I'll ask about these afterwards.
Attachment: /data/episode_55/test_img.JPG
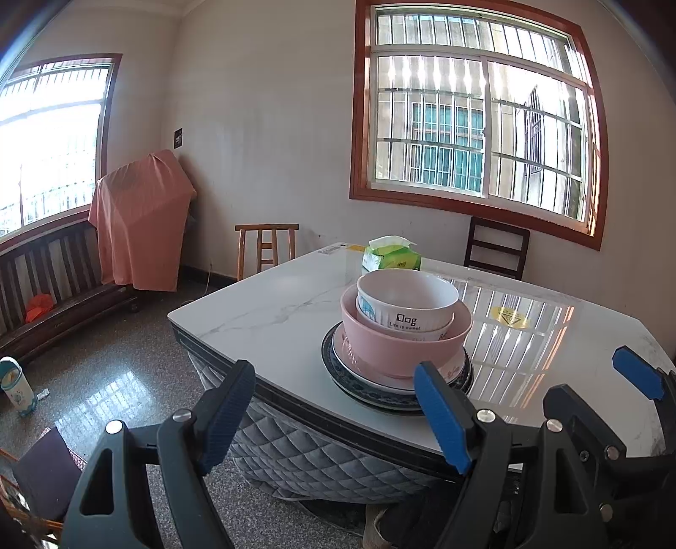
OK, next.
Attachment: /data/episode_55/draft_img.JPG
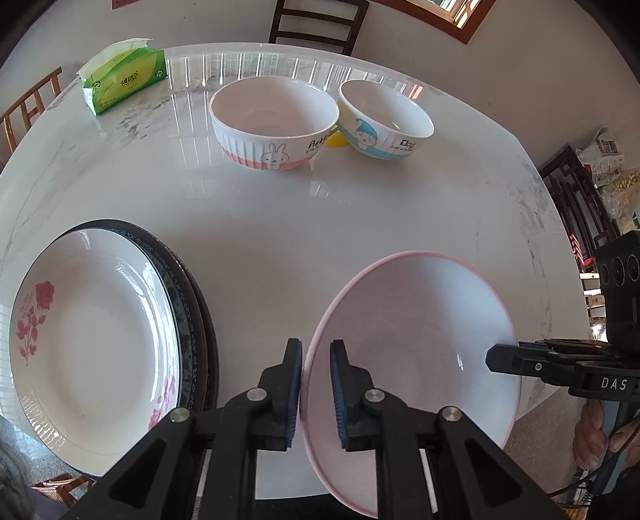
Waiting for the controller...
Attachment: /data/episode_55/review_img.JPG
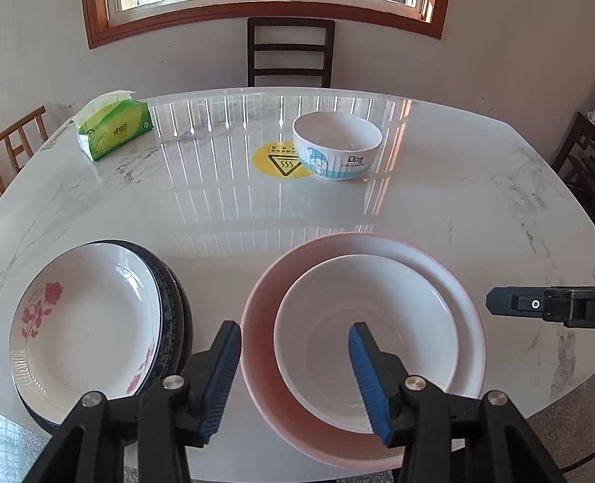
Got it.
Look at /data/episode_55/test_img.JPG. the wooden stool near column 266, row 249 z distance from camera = 164.9 cm
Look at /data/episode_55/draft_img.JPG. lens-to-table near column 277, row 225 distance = 20.9 cm
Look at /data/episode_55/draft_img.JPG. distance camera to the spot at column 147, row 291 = 13.0 cm
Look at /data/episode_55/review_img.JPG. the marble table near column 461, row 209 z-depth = 35.5 cm
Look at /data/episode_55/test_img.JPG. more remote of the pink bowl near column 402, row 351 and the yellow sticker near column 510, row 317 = The yellow sticker
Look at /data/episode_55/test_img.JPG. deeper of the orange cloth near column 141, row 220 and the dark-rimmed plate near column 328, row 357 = The orange cloth
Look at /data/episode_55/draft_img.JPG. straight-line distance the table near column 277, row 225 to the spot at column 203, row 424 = 16.8 cm
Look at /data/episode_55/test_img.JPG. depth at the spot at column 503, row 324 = 44.6 cm
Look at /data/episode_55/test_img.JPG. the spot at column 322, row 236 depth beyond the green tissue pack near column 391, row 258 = 97.6 cm
